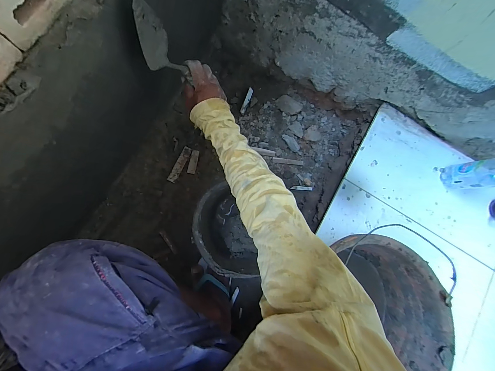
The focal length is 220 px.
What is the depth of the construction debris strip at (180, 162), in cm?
68.1
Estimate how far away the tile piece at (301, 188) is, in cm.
71.5
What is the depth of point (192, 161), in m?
0.69
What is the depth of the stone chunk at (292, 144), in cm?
71.9
